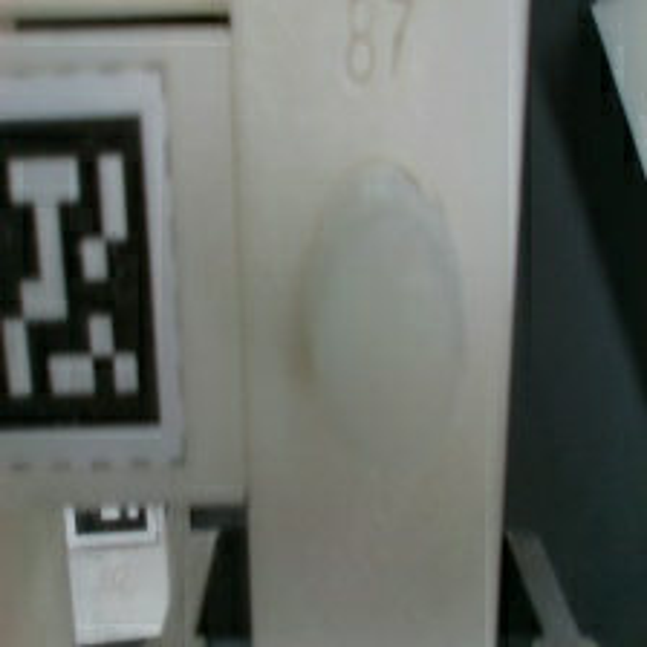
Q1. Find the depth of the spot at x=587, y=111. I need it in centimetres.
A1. It's about 15.0 centimetres away.

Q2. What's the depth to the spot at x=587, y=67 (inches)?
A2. Somewhere near 5.8 inches.

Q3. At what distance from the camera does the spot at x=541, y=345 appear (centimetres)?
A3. 16.4 centimetres, roughly.

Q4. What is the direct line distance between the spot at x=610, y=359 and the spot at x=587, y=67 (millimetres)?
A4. The distance is about 58 millimetres.

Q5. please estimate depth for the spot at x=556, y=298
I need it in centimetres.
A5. 15.9 centimetres or so.

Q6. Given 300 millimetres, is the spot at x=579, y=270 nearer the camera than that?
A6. yep

